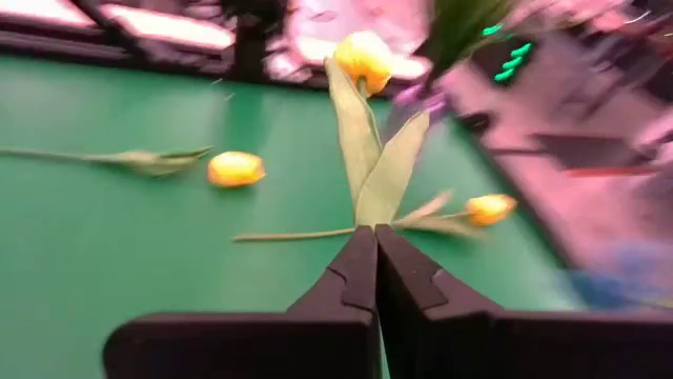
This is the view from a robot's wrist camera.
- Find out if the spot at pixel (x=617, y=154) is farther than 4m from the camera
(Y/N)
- N
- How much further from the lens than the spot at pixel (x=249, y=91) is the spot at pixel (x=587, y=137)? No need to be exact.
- 2.3m
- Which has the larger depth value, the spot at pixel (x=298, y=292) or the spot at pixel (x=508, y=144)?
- The spot at pixel (x=508, y=144)
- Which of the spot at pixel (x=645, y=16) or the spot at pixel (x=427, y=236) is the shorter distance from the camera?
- The spot at pixel (x=427, y=236)
